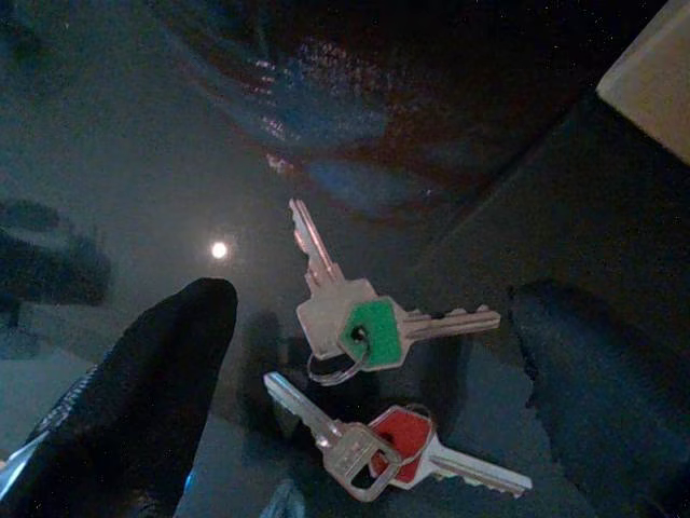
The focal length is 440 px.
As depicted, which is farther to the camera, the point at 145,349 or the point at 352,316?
the point at 352,316

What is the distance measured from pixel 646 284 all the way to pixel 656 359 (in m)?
0.08

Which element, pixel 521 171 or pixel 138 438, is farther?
pixel 521 171

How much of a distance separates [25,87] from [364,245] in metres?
0.13

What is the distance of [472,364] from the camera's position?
0.13 meters

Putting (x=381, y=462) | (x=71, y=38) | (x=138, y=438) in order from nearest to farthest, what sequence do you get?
(x=138, y=438) < (x=381, y=462) < (x=71, y=38)

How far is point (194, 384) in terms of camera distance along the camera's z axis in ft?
0.25

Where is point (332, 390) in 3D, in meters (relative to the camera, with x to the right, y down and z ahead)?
(-0.003, 0.039, 0.126)

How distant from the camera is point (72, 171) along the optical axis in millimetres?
139

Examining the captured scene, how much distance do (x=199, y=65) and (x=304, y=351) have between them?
0.10 meters

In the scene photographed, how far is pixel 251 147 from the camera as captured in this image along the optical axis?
14.1cm

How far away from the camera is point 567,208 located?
134 millimetres

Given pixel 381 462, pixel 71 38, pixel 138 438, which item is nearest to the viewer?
pixel 138 438

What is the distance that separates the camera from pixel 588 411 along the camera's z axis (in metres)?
0.07

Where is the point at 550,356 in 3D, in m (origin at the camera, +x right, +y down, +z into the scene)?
(0.039, 0.019, 0.082)

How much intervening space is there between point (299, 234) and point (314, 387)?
0.05m

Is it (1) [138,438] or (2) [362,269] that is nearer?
(1) [138,438]

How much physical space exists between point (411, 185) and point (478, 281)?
37 mm

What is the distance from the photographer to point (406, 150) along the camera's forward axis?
14.2 cm

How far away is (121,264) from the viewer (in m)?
0.13

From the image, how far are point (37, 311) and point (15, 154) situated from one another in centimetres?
5.3

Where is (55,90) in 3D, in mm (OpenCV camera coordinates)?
(-97, -55, 146)

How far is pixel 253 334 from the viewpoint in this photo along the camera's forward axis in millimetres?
129
